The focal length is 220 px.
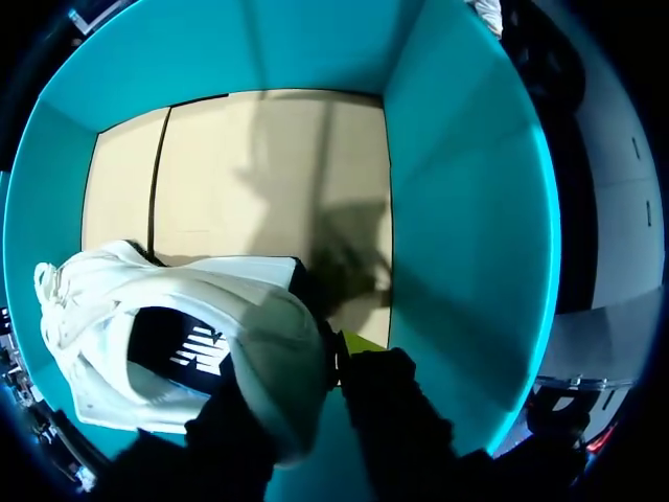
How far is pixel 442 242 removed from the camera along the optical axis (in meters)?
0.105

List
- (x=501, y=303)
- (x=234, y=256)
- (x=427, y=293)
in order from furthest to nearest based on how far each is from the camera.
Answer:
(x=234, y=256) → (x=427, y=293) → (x=501, y=303)

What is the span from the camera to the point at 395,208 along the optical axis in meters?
0.166

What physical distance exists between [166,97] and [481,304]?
0.289 metres

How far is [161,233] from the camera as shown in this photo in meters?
0.156

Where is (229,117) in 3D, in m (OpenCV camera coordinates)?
(-0.088, -0.119, 0.158)

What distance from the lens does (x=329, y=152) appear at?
0.168 meters

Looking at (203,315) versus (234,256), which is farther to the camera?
(234,256)

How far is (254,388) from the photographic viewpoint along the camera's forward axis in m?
0.061

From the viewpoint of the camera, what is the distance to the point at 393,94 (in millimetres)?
145

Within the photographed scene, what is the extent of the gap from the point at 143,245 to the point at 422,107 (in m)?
0.249

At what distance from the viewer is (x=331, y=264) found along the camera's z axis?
0.559 ft

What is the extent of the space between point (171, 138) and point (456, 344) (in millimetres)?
270

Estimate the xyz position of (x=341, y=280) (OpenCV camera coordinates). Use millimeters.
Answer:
(11, 24, 171)

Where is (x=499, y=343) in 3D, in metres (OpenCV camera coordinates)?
(0.065, 0.035, 0.060)

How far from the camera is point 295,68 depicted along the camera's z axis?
0.135 metres

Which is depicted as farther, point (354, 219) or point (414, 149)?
point (354, 219)

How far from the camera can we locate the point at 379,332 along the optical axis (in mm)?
176

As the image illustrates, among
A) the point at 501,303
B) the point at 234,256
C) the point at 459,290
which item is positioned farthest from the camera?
the point at 234,256

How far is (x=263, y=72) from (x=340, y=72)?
0.211ft

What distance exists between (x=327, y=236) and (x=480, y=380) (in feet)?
0.458

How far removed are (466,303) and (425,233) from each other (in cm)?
5.1
